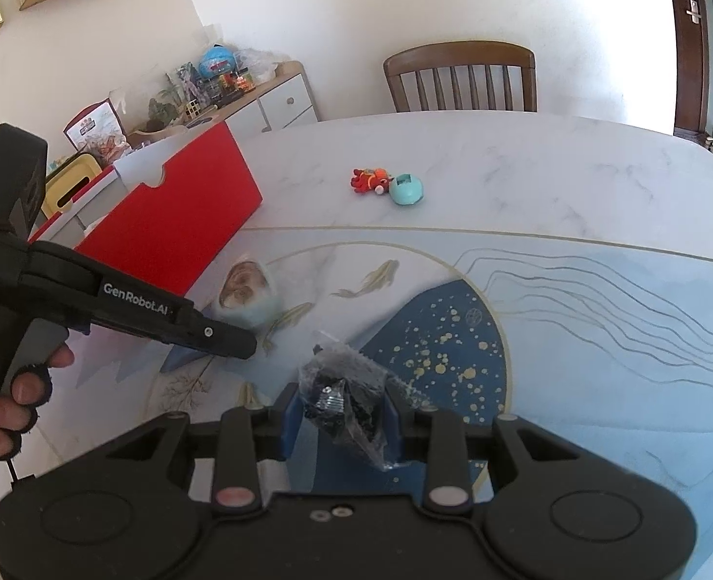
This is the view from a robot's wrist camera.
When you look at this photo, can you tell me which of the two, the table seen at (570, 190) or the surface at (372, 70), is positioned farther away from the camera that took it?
The surface at (372, 70) is further away.

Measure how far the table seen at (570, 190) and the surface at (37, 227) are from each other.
Approximately 102.6cm.

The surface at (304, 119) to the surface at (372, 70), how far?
~29.7cm

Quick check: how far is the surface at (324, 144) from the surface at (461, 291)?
Just about 35.5cm.

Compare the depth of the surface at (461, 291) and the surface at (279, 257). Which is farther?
The surface at (279, 257) is the more distant one.

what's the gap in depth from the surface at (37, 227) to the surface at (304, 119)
Roughly 55.0cm.

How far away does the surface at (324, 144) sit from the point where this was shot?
Roughly 49.4cm.

